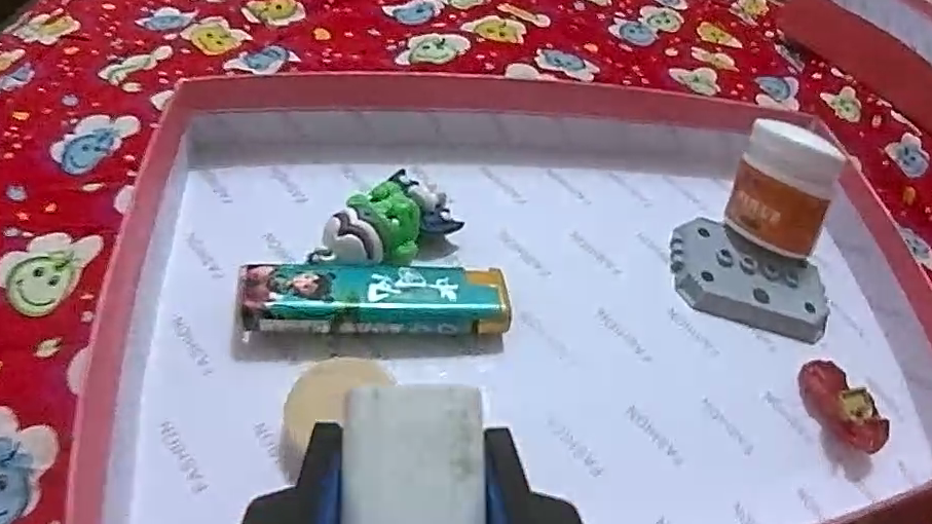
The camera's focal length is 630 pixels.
Query: Swinging the camera right or left would put the jar farther from the centre of view. Which is it?
A: right B: left
Result: B
Query: If this photo were flipped horizontally, left to right, would the battery at column 278, row 297 be on the left or right side of the jar?
A: left B: right
Result: B
Query: Zoomed in at the bottom of this image and scrolling up, which of the jar or the battery at column 278, row 297 comes into view first?
A: the battery B: the jar
Result: A
